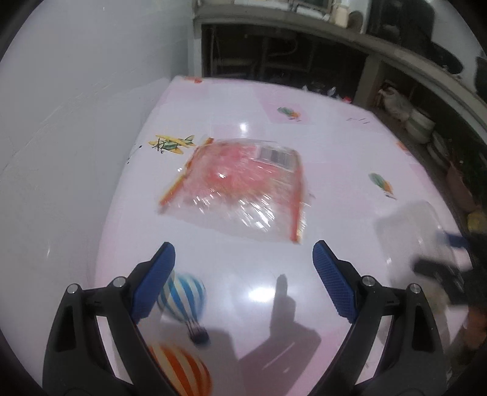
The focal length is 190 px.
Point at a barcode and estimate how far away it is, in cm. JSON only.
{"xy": [275, 157], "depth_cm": 19.0}
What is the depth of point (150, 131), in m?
0.248
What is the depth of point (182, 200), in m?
0.176
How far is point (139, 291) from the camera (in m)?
0.064
